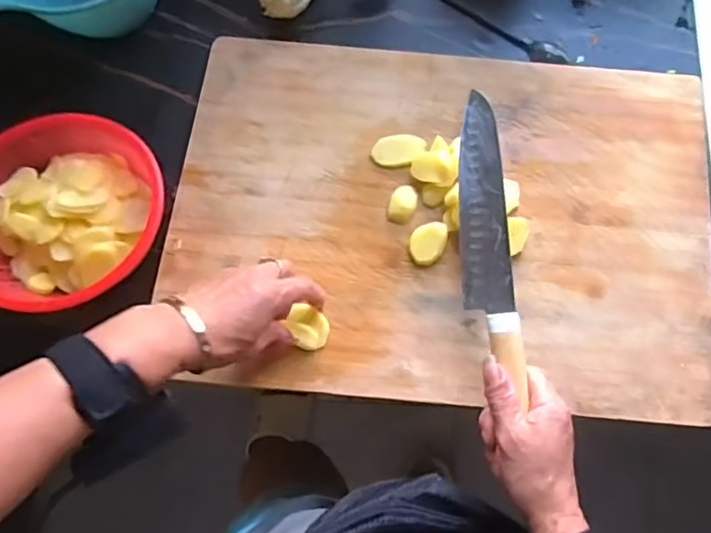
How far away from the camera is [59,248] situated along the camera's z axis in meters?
0.57

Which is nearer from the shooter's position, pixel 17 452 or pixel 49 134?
pixel 17 452

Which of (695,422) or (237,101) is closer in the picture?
(695,422)

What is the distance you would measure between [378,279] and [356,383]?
0.302 ft

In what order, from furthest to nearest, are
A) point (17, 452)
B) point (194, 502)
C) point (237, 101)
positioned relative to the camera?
point (194, 502), point (237, 101), point (17, 452)

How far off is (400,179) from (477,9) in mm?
222

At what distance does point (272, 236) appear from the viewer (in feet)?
1.85

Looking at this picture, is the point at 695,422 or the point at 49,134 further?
the point at 49,134

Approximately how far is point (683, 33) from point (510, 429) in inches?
18.54

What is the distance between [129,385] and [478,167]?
0.998ft

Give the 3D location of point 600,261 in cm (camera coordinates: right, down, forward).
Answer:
(22.5, -0.5, 52.6)

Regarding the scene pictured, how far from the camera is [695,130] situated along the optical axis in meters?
0.54

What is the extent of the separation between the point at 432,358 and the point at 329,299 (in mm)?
104

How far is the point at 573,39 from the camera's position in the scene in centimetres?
60.6

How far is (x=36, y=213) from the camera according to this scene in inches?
22.58

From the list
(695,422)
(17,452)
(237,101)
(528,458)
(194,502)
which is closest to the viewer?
(17,452)

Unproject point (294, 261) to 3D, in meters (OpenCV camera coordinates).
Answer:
(-0.050, -0.006, 0.553)

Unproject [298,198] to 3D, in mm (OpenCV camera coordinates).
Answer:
(-50, -65, 572)

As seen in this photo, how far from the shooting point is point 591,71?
566 mm

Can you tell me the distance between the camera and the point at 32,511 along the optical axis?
48.82 inches

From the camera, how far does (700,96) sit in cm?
56.7

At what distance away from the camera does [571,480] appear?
0.42m

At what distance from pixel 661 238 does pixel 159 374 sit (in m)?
0.43
